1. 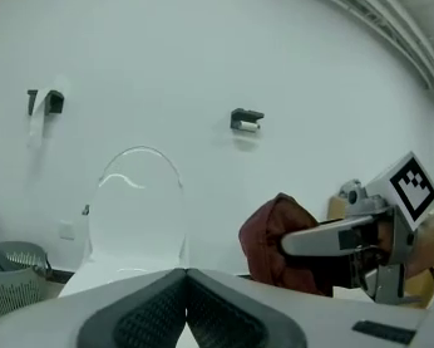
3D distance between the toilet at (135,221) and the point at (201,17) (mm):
1262
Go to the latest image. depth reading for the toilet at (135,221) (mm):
631
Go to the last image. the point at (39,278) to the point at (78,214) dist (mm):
392
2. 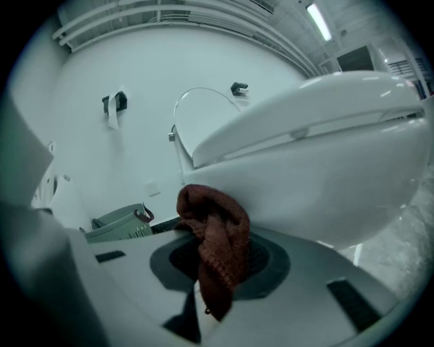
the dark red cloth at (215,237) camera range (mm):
65
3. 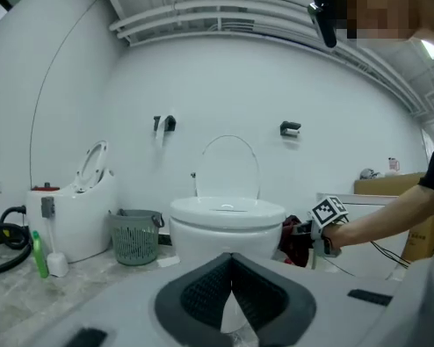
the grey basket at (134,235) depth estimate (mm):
661
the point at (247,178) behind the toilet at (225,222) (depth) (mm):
518
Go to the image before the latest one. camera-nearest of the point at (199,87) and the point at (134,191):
point at (199,87)
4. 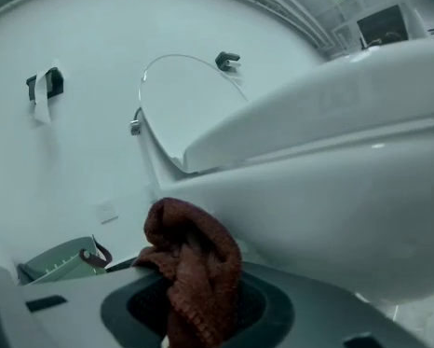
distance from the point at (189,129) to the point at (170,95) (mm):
122
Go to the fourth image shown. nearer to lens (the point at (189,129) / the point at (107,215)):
point at (189,129)
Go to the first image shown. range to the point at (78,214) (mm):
853
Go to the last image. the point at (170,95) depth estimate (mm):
360
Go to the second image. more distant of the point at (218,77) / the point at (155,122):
point at (218,77)
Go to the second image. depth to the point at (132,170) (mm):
587
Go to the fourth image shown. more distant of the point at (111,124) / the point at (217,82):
point at (111,124)
